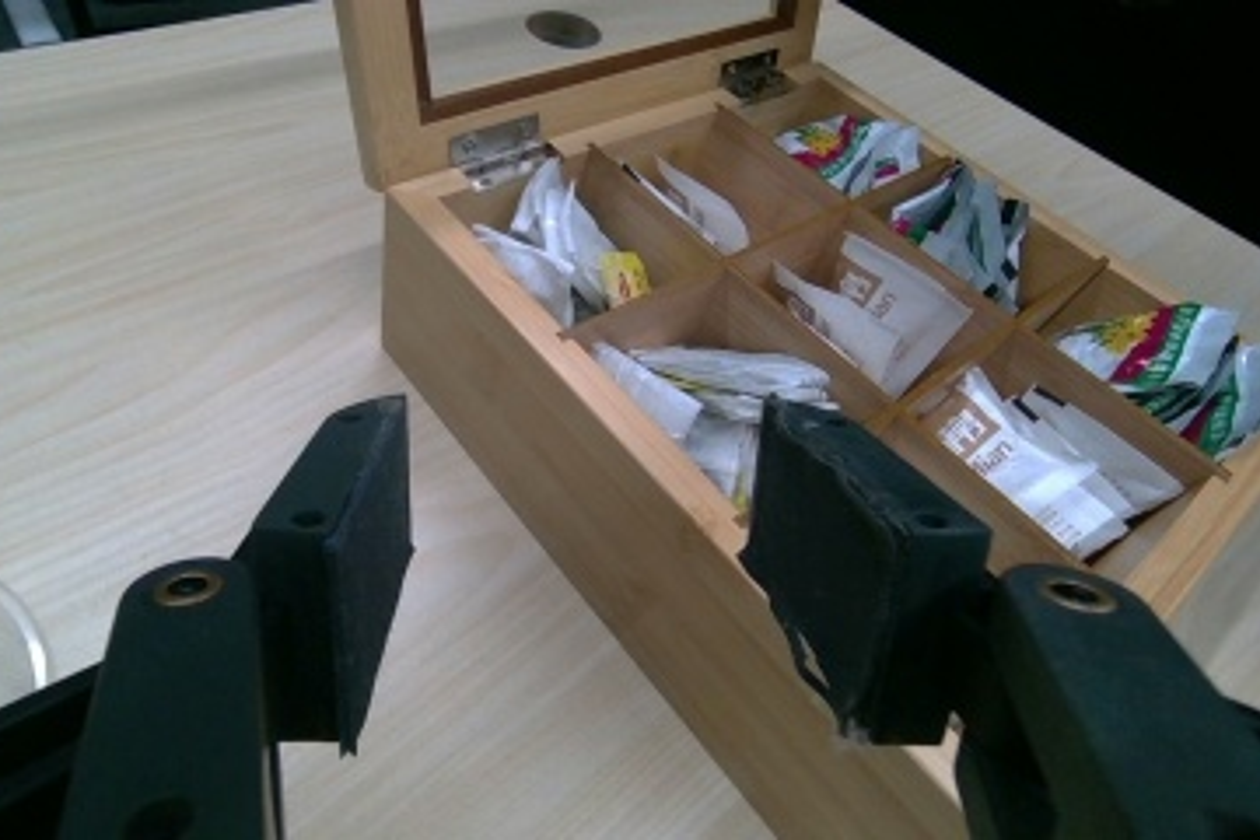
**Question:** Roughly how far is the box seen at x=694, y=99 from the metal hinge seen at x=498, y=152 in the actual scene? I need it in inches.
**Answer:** 3.8

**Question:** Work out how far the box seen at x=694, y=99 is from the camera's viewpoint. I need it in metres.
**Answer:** 0.307

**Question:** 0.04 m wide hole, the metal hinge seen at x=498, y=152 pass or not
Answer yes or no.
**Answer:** yes

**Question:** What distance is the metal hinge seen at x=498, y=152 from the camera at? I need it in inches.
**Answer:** 10.4

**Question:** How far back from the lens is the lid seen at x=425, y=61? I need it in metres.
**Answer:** 0.234

